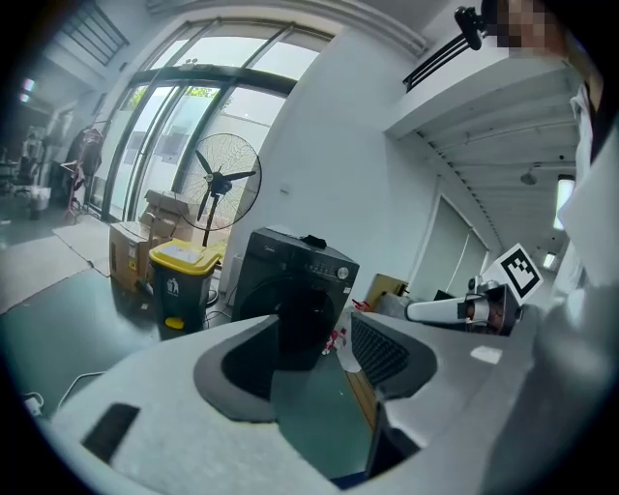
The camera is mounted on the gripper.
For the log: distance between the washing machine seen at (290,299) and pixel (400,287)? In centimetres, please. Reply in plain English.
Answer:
~175.4 cm
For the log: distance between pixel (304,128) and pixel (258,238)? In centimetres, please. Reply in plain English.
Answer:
~139.6 cm
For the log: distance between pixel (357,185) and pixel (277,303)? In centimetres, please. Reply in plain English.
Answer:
~142.9 cm
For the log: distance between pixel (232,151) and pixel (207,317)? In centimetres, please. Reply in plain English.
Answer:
~141.2 cm
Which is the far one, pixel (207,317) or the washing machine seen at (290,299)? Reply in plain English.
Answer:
Pixel (207,317) sits farther back.
